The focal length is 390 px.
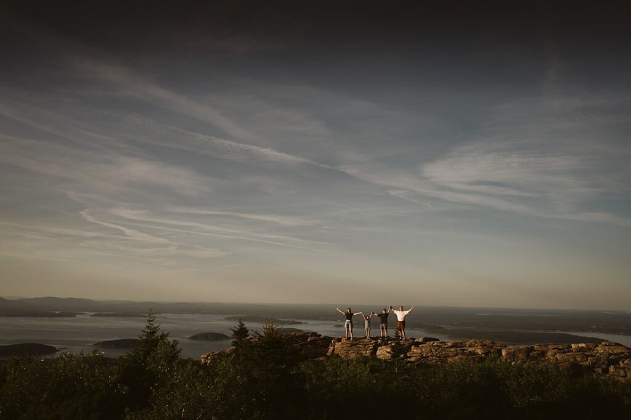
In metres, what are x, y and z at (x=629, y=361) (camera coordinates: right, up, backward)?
(31.32, -15.09, -39.38)

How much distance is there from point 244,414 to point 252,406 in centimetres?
137

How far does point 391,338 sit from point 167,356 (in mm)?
25114

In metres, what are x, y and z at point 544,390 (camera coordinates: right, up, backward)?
(21.82, -17.18, -37.62)

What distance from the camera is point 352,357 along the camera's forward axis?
43.2 meters

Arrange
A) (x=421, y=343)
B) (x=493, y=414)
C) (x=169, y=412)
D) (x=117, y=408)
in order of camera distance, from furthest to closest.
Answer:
(x=421, y=343) → (x=493, y=414) → (x=117, y=408) → (x=169, y=412)

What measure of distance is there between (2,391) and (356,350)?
104ft

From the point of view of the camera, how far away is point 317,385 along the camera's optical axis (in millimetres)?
36031

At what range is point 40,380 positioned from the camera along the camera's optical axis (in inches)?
1217

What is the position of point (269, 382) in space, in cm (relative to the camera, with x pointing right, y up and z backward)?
(-381, -1434, -3275)

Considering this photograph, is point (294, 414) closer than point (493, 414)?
Yes

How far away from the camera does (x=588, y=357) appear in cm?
4119

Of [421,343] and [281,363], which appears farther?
[421,343]

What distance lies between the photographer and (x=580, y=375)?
39906 millimetres

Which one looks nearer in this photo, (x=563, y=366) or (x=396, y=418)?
(x=396, y=418)

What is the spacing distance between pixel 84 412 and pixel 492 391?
3550 cm

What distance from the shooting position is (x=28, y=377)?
3078cm

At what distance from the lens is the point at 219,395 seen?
91.8ft

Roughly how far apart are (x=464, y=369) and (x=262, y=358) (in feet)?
67.1

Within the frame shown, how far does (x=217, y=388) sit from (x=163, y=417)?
3.93 metres

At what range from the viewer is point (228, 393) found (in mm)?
29250

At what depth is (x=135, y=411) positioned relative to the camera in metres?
31.0

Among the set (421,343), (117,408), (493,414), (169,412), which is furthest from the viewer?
(421,343)
